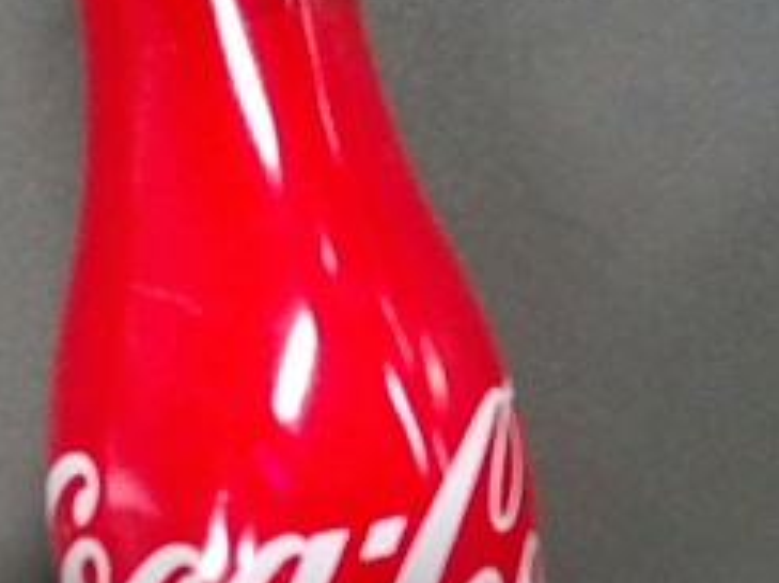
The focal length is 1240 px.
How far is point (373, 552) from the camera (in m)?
0.11
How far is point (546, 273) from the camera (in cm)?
15.9
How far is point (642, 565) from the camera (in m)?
0.17
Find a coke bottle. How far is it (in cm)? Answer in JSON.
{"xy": [290, 501], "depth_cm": 11.2}
